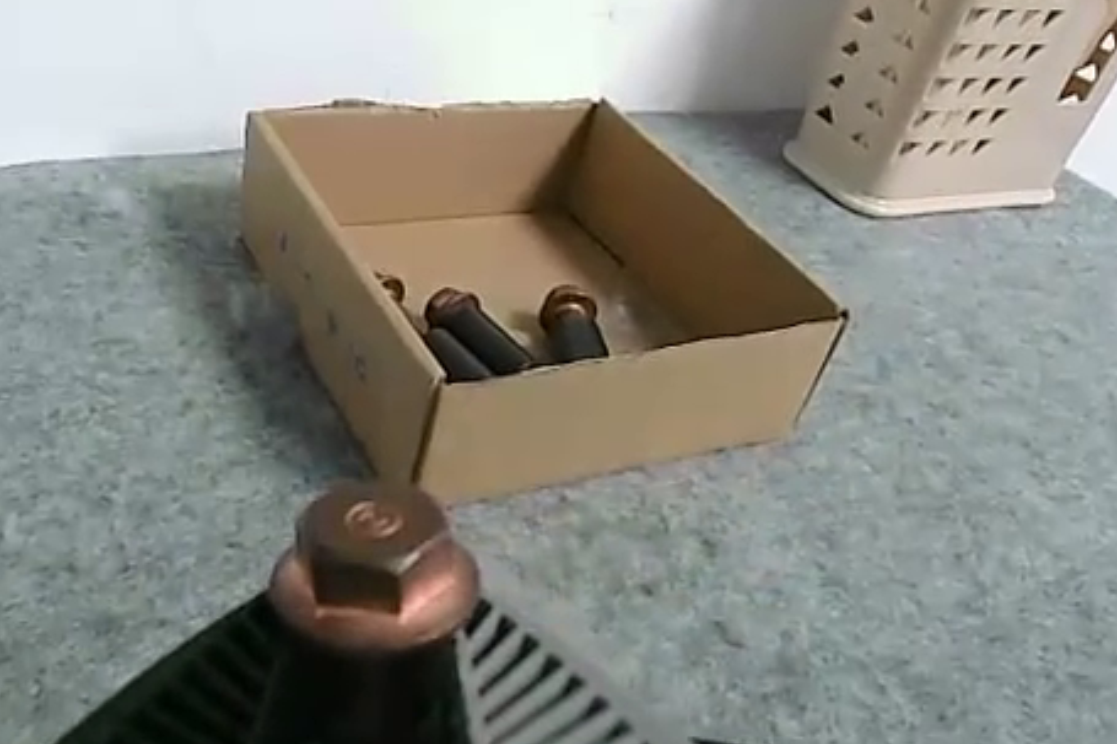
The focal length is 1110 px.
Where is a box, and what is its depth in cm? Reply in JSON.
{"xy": [364, 362], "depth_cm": 36.8}
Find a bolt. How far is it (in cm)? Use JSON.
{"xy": [371, 558], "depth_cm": 10.8}
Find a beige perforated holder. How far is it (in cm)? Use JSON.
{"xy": [1002, 18], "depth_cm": 53.1}
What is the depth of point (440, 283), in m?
0.478
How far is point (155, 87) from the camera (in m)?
0.512
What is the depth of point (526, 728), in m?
0.095
